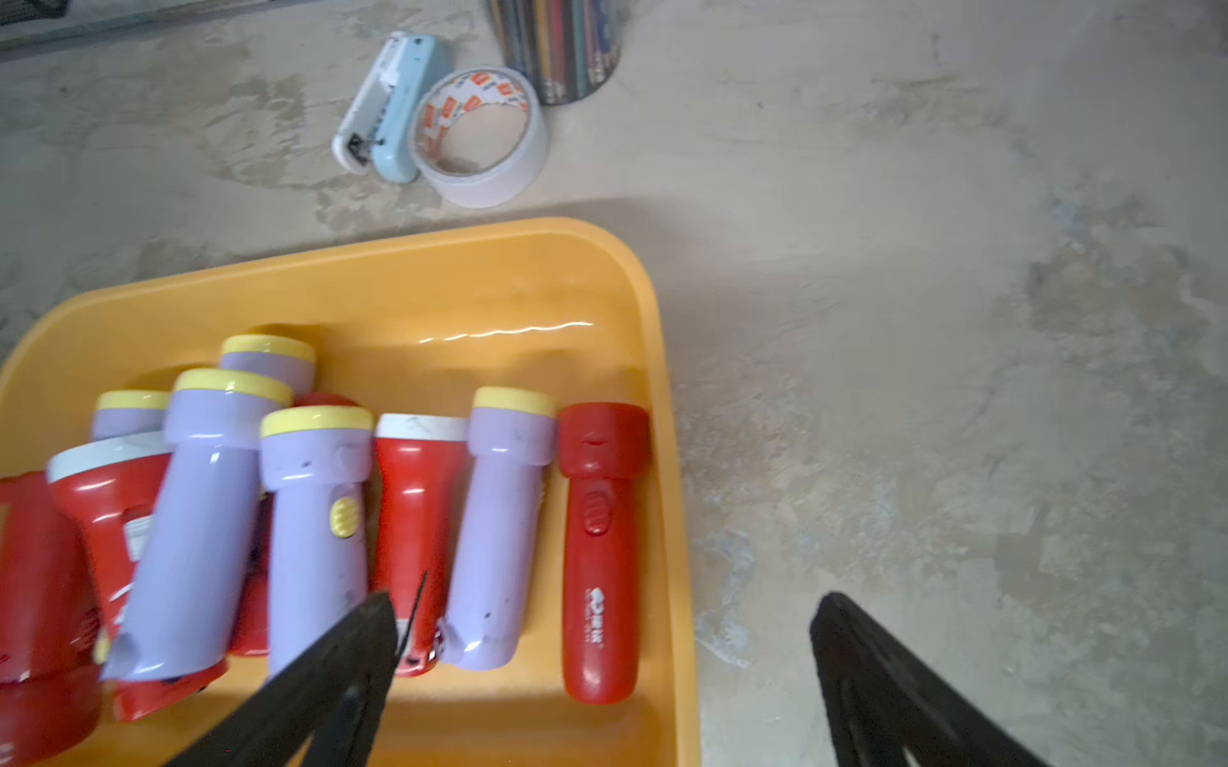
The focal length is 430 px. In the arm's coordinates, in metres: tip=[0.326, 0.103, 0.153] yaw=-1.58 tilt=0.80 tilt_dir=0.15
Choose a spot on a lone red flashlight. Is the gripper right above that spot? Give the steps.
Lone red flashlight: at (602, 550)
Going straight down, the gripper lands at: (647, 577)
Error right in the picture ≈ -0.018 m
Error up in the picture ≈ 0.012 m
Picture right, in the arm's axes = (cos(yaw), sin(yaw)) = (cos(-1.58), sin(-1.58)) = (-0.009, -1.000)
Picture up, in the arm's axes = (-sin(yaw), cos(yaw)) = (1.000, -0.009)
Move = error right × picture right + error up × picture up = -0.018 × (-0.009, -1.000) + 0.012 × (1.000, -0.009) = (0.012, 0.018) m
New position = tip + move = (0.326, 0.103) + (0.012, 0.018) = (0.338, 0.121) m
Distance to move = √(0.012² + 0.018²) = 0.022 m
Lined up (within 0.02 m)? 0.022 ≥ 0.02, so no
